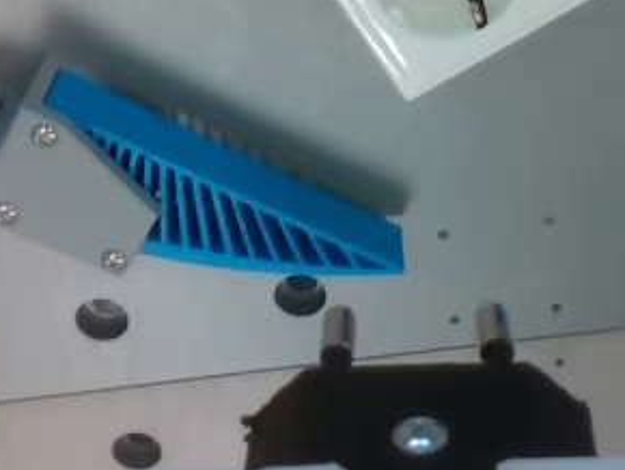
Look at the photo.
the surface at 216,432 range from camera: 48.7 cm.
far object the surface at 317,24 vs the surface at 442,322: The surface at 442,322.
distance from camera to the surface at 608,54: 40.4 cm.
sensor-to-surface at 162,378 distance: 47.5 cm.
line length the surface at 216,432 to the surface at 565,313: 13.5 cm.
estimated 3D distance, the surface at 317,24 to the surface at 442,322: 12.1 cm.
